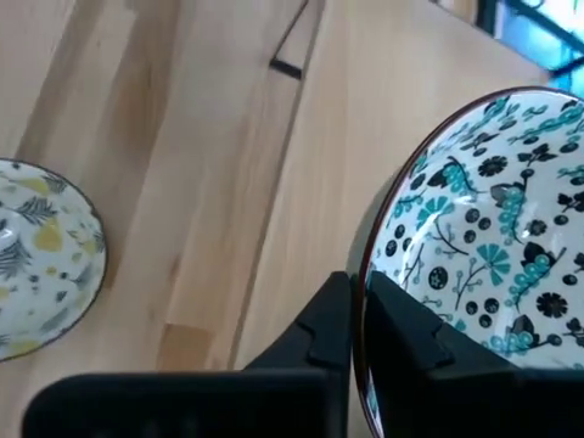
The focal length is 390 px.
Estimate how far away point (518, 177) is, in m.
0.155
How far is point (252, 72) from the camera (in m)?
0.375
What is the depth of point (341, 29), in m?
0.245
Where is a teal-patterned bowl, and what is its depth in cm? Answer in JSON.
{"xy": [534, 219], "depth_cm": 16.1}
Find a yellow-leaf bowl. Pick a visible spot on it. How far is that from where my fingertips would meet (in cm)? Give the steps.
Where the fingertips would meet: pixel (359, 285), depth ≈ 10.9 cm
Yellow-leaf bowl: pixel (5, 260), depth ≈ 26.7 cm
Ahead = object depth - fingertip depth = 26.7 - 10.9 = 15.8 cm
Right of the fingertips ≈ -22.8 cm
Down from the fingertips ≈ 1.0 cm
Straight-line distance = √(ahead² + right² + down²) = √(15.8² + (-22.8)² + 1.0²) = 27.8 cm
